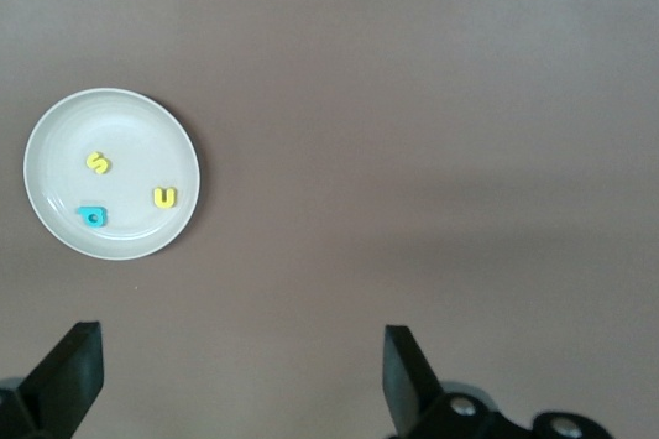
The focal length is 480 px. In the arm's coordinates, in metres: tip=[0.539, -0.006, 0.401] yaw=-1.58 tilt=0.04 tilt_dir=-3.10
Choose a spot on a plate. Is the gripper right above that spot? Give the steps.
Plate: pixel (109, 162)
Where the gripper would land: (265, 159)
Gap right in the picture: about -0.181 m
Gap up in the picture: about -0.002 m
Picture right, in the arm's axes = (cos(yaw), sin(yaw)) = (cos(-1.58), sin(-1.58)) = (-0.009, -1.000)
Picture up, in the arm's axes = (-sin(yaw), cos(yaw)) = (1.000, -0.009)
Move = gap right * picture right + gap up * picture up = -0.181 * (-0.009, -1.000) + (-0.002) * (1.000, -0.009) = (0.000, 0.181) m
Goal = tip + move = (0.539, -0.006) + (0.000, 0.181) = (0.539, 0.175) m
Length of the move = sqrt(0.000^2 + 0.181^2) = 0.181 m
Lined up (within 0.02 m)? 0.181 >= 0.02, so no
